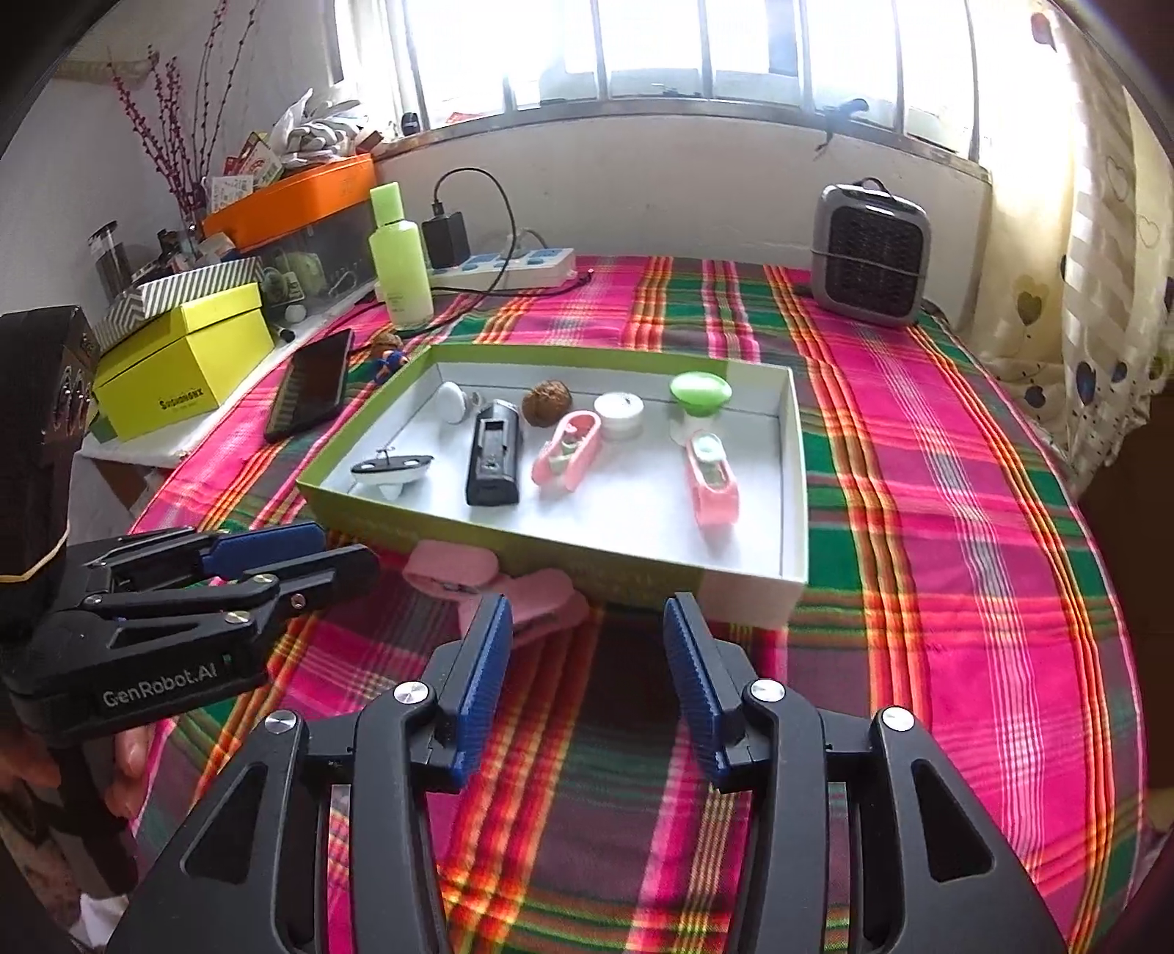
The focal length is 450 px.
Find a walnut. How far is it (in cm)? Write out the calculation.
Position in the image: (544, 405)
Edge pixels: (525, 419), (568, 389)
Apparent size = sqrt((568 - 525)^2 + (419 - 389)^2) = 52 px
Real size: about 3.0 cm
Distance = focal length * real size / apparent size = 450 * 3.0 / 52 = 26.0 cm
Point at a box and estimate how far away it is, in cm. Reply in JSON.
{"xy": [221, 326], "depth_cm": 36.8}
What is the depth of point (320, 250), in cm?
49.6
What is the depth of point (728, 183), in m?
0.481
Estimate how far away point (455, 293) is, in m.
0.478
